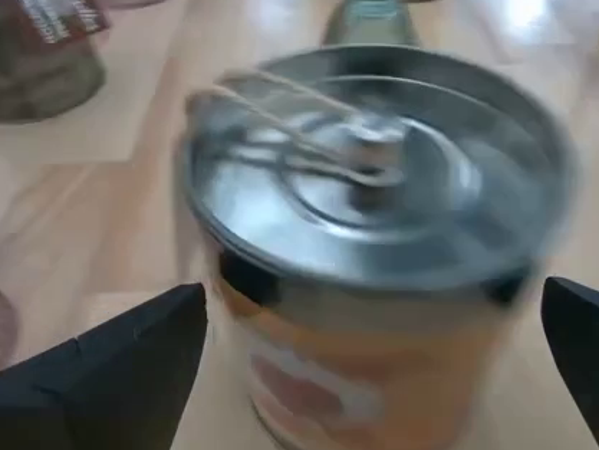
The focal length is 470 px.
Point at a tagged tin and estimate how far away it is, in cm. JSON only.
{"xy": [369, 273], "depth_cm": 7.1}
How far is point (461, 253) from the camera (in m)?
0.075
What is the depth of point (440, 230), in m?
0.079
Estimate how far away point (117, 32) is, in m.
0.325
